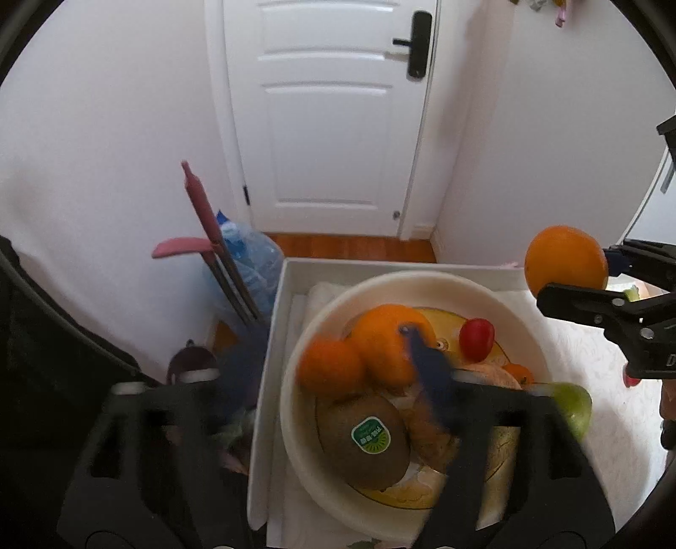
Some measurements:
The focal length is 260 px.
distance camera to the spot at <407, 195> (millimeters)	1149
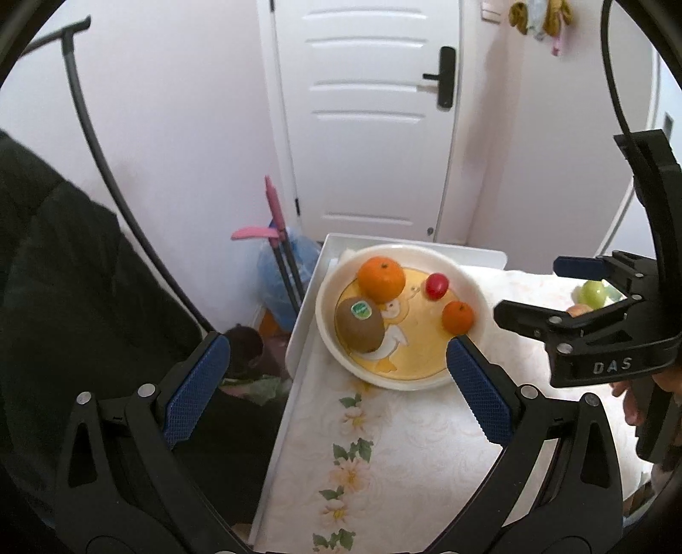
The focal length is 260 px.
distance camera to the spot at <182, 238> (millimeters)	633
